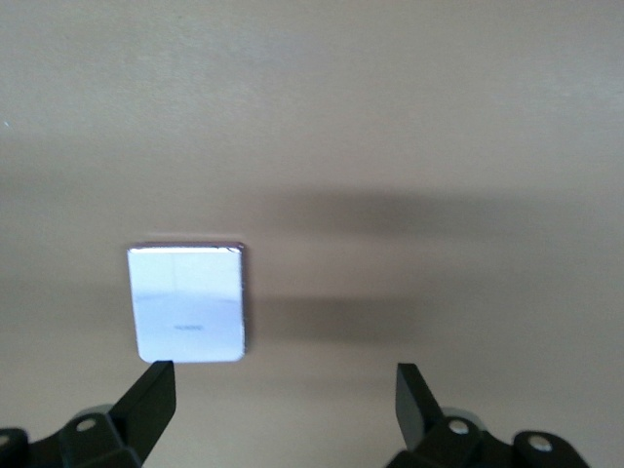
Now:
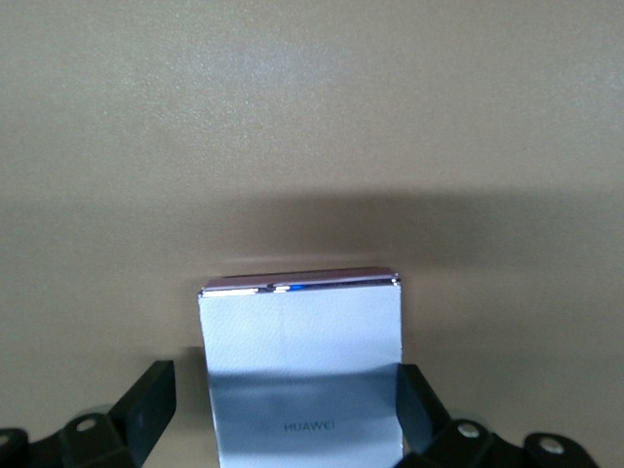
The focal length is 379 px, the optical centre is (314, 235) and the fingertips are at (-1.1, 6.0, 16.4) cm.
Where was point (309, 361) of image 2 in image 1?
[189, 290]
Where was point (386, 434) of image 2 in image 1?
[233, 336]
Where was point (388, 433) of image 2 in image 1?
[234, 335]
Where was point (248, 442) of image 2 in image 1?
[154, 335]
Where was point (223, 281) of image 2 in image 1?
[145, 244]
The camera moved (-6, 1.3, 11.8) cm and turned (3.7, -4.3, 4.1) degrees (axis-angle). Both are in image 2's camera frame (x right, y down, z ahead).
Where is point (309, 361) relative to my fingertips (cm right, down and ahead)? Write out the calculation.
In image 1: (189, 290)
Lens distortion: small
Without the rotation = (189, 290) rotated by (-3.7, 4.3, -4.1) degrees = (224, 322)
Parallax in x = 224 - 309 = -85 px
Pixels from centre = 224 - 314 = -90 px
Depth = (focal length × move right - pixels from centre × move ahead) / parallax = (379 × (-6) - (-90) × 11.8) / (-85) = (-2274 - (-1062)) / (-85) = -1212 / (-85) = 14.3 cm
Right of the camera = (x - centre x) × depth / focal length = (309 - 314) × 14.3 / 379 = -0.2 cm
Down from the camera = (y - centre y) × depth / focal length = (361 - 235) × 14.3 / 379 = 4.8 cm
Offset = (right, down, depth) - fingertips = (-0.2, 4.8, 14.3) - (-1.1, 6.0, 16.4) = (0.9, -1.2, -2.1) cm
Would closing now pinch that exact spot? maybe
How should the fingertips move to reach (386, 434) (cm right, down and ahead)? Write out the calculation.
In image 1: (233, 336)
Lens distortion: small
Without the rotation = (233, 336) rotated by (-3.7, 4.3, -4.1) degrees = (269, 366)
Parallax in x = 269 - 386 = -117 px
Pixels from centre = 269 - 314 = -45 px
Depth = (focal length × move right - pixels from centre × move ahead) / parallax = (379 × (-6) - (-45) × 11.8) / (-117) = (-2274 - (-531)) / (-117) = -1743 / (-117) = 14.9 cm
Right of the camera = (x - centre x) × depth / focal length = (386 - 314) × 14.9 / 379 = 2.8 cm
Down from the camera = (y - centre y) × depth / focal length = (434 - 235) × 14.9 / 379 = 7.8 cm
Offset = (right, down, depth) - fingertips = (2.8, 7.8, 14.9) - (-1.1, 6.0, 16.4) = (3.9, 1.8, -1.5) cm
Would closing now pinch that exact spot? maybe
